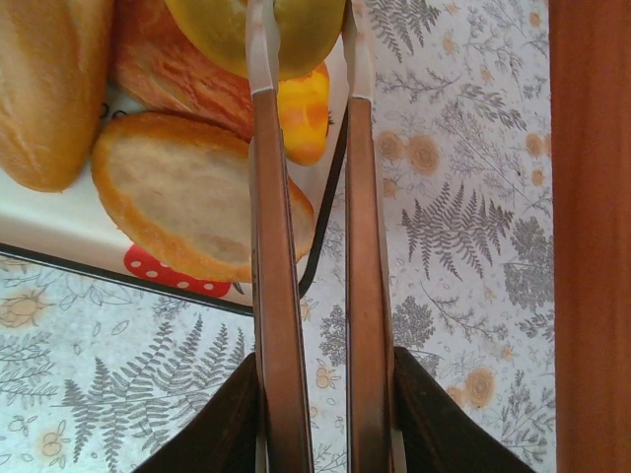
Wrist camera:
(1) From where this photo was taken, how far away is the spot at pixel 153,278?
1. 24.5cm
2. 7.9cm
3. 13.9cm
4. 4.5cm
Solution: 1.
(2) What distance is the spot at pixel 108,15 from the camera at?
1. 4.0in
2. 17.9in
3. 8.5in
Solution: 3.
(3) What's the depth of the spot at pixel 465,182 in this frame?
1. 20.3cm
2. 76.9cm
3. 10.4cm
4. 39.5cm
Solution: 4.
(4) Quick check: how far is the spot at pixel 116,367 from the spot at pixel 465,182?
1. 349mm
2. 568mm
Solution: 1.
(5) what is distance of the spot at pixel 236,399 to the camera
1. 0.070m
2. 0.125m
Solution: 1.
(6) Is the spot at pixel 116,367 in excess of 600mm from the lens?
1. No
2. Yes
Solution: 1.
